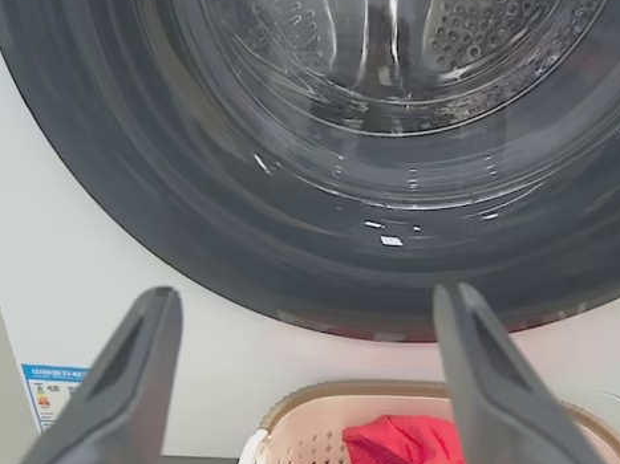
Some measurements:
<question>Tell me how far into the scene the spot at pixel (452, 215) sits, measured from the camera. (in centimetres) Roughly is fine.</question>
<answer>43 centimetres</answer>
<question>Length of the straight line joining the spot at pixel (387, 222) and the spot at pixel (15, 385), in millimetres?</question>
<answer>391 millimetres</answer>
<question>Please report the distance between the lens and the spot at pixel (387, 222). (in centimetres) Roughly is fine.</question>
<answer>43 centimetres</answer>
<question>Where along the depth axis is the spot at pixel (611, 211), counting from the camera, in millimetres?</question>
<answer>408 millimetres</answer>
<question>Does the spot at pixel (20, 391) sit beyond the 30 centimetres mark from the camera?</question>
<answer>Yes</answer>
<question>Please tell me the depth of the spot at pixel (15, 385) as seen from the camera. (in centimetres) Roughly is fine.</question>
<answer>59 centimetres</answer>
